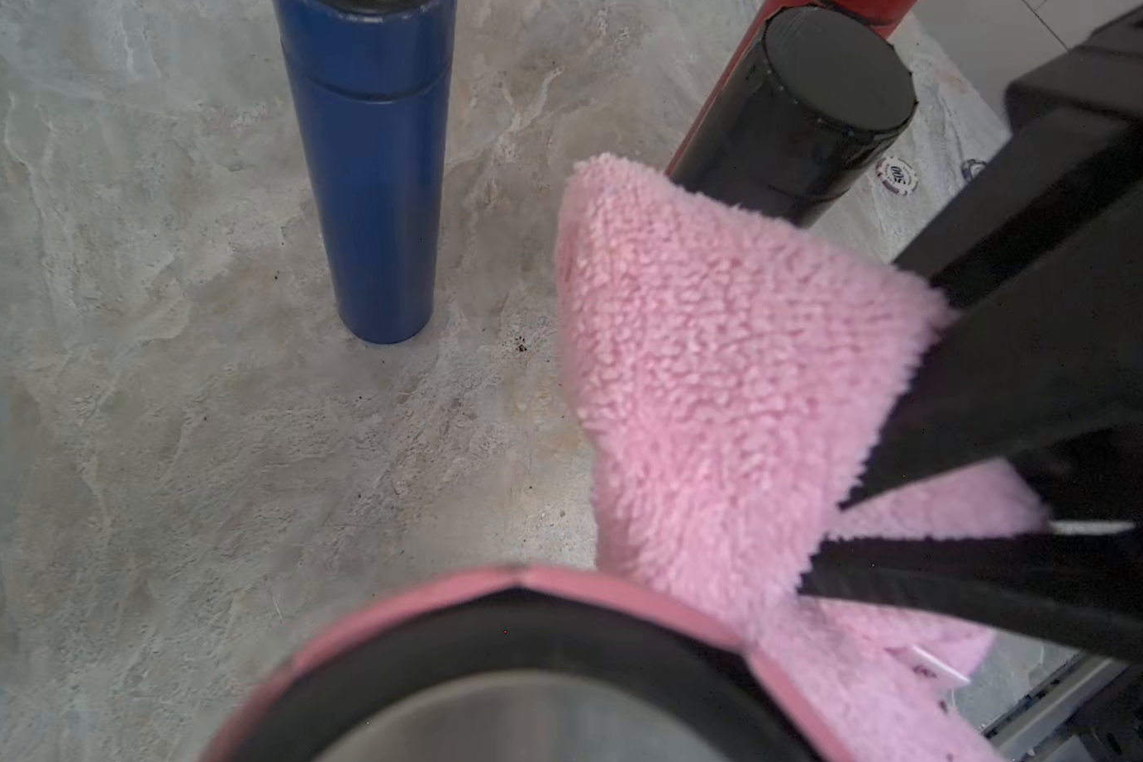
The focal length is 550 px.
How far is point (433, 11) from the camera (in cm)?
18.2
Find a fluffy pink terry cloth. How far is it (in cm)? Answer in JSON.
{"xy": [744, 344], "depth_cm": 8.2}
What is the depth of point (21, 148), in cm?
37.2
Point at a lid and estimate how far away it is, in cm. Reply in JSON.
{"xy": [843, 72], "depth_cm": 19.8}
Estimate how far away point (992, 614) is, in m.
0.085
